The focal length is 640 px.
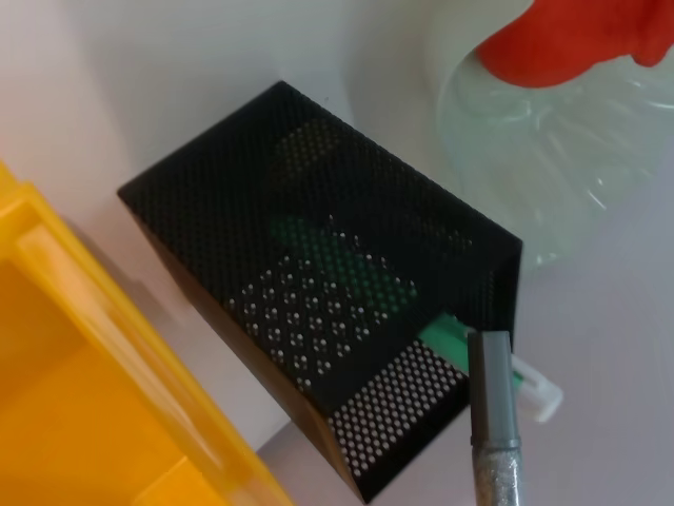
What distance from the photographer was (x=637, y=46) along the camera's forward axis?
252mm

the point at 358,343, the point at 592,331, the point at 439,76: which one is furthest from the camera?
the point at 592,331

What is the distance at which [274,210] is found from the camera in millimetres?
193

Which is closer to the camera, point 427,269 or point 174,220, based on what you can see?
point 427,269

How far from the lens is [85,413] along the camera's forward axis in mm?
255

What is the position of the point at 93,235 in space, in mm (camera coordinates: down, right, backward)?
(-6, -84, -215)

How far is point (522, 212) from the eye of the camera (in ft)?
1.120

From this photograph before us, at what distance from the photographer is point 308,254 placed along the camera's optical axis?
0.181 metres

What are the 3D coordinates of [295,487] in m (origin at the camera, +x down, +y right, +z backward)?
(0.138, -0.029, -0.379)

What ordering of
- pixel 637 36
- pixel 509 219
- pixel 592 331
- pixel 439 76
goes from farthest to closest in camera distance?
pixel 592 331 > pixel 509 219 > pixel 637 36 > pixel 439 76

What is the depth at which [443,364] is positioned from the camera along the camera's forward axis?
0.227m

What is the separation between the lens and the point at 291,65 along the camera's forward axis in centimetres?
22.8

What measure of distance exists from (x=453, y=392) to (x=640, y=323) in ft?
0.705

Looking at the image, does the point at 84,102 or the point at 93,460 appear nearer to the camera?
the point at 84,102

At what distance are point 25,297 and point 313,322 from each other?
10.3 centimetres

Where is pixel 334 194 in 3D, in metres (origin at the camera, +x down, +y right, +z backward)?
(-0.018, -0.003, -0.193)

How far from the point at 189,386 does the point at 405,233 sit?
0.080 metres

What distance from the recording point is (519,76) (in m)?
0.272

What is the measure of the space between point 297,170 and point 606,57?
14.3 centimetres

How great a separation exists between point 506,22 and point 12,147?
151 millimetres

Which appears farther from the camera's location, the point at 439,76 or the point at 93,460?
the point at 93,460

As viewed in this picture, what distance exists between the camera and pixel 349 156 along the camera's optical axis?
202mm

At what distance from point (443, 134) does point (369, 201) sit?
0.421ft
